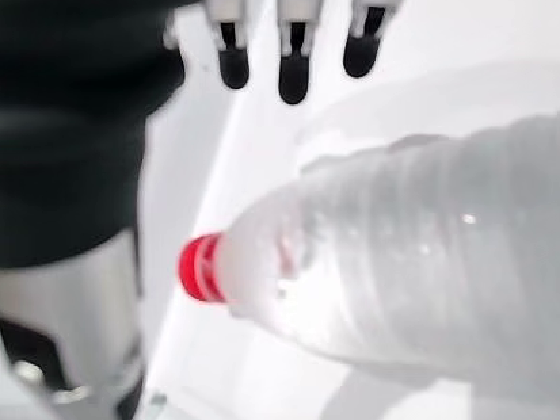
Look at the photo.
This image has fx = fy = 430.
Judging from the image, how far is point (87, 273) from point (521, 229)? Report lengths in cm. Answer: Straight-line distance, point (87, 273) to point (521, 229): 9.5 cm.
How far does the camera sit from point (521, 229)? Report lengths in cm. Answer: The distance from the camera to point (521, 229) is 10.3 cm.
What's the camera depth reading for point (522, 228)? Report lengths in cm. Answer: In camera coordinates, point (522, 228) has a depth of 10.3 cm.
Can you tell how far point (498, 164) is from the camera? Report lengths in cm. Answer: Point (498, 164) lies at roughly 10.9 cm from the camera.
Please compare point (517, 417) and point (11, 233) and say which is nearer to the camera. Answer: Of point (517, 417) and point (11, 233), the lower depth value goes to point (11, 233).
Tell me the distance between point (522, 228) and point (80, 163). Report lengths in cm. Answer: As the crow flies, point (522, 228) to point (80, 163) is 9.4 cm.
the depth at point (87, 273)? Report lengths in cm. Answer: Seen from the camera, point (87, 273) lies at a depth of 8.5 cm.
